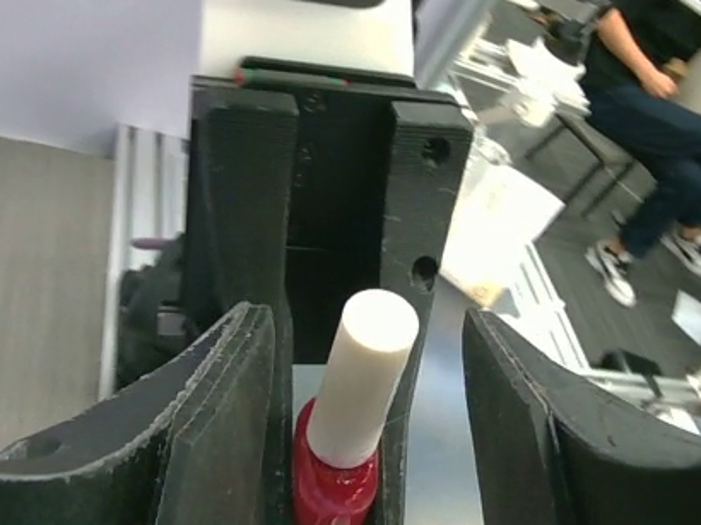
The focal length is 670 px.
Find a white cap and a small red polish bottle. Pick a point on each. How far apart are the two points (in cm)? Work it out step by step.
White cap: pixel (377, 332), depth ≈ 12.3 cm
Small red polish bottle: pixel (339, 426), depth ≈ 13.7 cm
Offset in the image plane ≈ 2.3 cm
Depth offset = 13.7 − 12.3 = 1.4 cm
Distance = √(offset in the image plane² + depth offset²) = √(2.3² + 1.4²) = 2.7 cm
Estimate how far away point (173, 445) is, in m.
0.074
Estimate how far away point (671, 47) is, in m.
2.436
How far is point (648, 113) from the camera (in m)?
2.188
